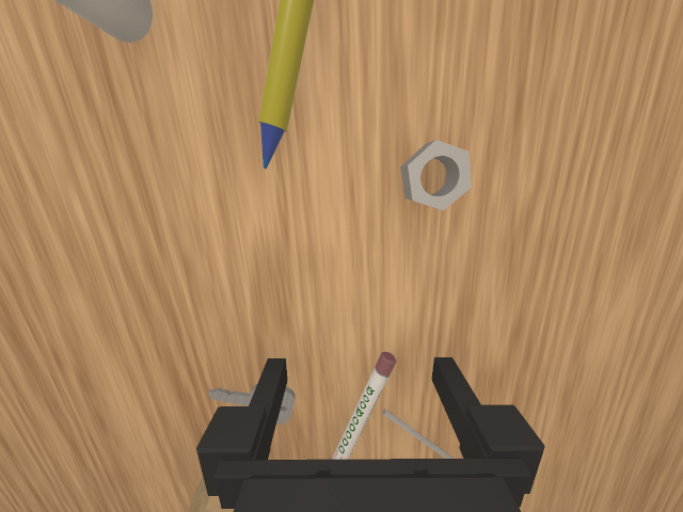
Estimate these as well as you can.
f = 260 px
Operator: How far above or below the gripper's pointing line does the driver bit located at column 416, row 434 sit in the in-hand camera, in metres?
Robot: 0.053 m down
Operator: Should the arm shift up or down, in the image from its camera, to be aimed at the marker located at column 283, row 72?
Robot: up
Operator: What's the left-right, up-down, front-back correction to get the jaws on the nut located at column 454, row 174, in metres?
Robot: 0.039 m to the right, 0.108 m up and 0.004 m back
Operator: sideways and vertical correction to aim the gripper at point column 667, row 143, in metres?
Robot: 0.141 m to the right and 0.122 m up
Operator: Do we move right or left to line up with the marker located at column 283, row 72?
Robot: left
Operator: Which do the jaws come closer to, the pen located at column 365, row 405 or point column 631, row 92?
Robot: the pen located at column 365, row 405
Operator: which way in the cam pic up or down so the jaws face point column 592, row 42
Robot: up
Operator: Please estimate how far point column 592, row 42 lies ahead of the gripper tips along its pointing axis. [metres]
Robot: ~0.005 m
